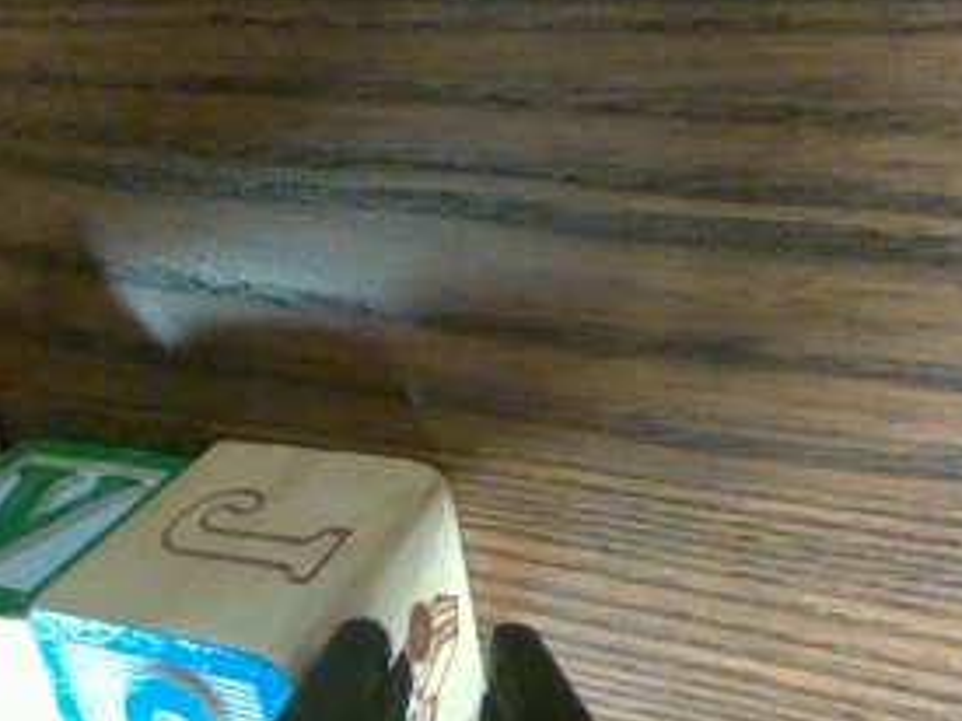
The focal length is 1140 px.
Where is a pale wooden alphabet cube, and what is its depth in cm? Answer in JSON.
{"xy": [288, 540], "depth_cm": 10.7}
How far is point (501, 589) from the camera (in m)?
0.119
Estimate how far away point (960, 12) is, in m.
0.079
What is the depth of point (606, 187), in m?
0.096
